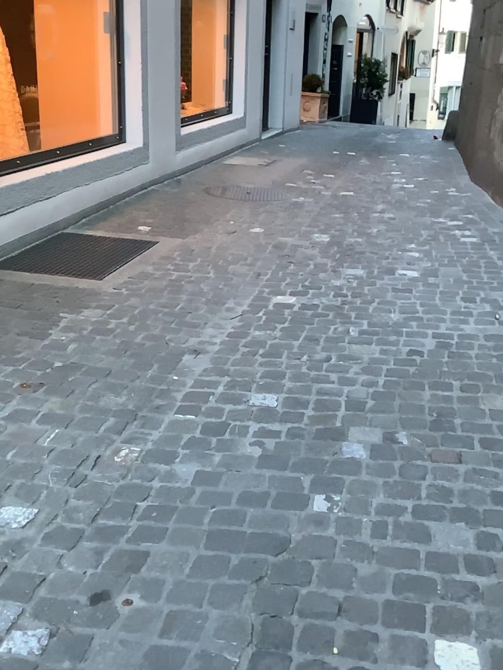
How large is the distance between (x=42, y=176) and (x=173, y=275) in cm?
116

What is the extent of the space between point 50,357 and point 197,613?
5.42 ft

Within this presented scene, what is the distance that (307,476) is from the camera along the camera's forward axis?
246cm

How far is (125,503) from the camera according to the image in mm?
2338

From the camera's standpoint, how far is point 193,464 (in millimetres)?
2546

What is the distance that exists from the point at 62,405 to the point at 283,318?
1235 mm

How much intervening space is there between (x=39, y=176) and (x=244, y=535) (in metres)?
3.35

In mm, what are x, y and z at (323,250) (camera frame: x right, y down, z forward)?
(424, -495, 4934)

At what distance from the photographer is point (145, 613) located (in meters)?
1.88

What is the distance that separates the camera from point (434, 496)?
233cm

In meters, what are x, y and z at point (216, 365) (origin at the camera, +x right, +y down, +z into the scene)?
(-0.13, 0.12, 3.26)

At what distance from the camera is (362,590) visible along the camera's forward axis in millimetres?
1939

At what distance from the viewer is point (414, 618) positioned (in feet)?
6.04

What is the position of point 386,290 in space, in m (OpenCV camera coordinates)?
(0.68, -0.22, 4.18)

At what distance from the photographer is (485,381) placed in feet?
10.1

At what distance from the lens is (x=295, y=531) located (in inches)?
86.0
